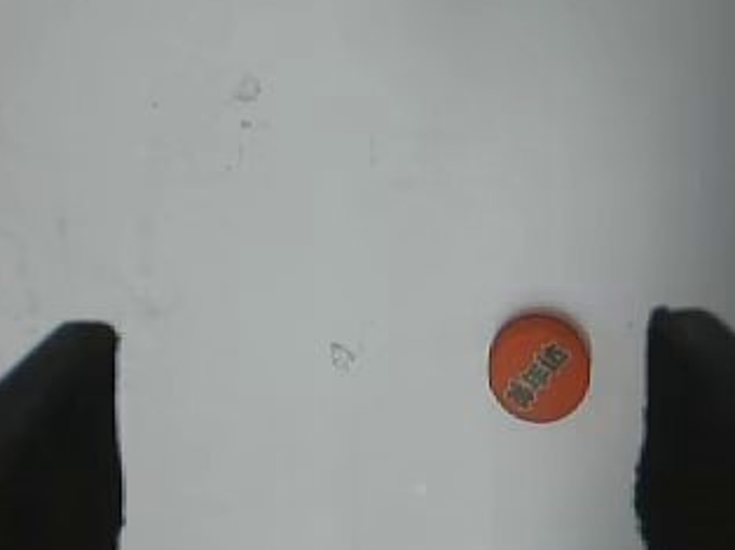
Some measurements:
Question: Who's farther from the camera here, point [703, 544] or the cap near [537, 361]?
Answer: The cap near [537, 361].

Question: How far into the scene is point [179, 495], counting from the camera?
Answer: 376 mm.

Question: I need the actual distance from point [179, 495] to the cap near [537, 361], not the on-screen one.
Answer: 125 mm.

Question: Identify the one closer to the camera: point [696, 282] or point [8, 464].
Answer: Point [8, 464].

Question: does point [438, 335] exceed 200 mm in distance from the camera
True or false?
Answer: True.

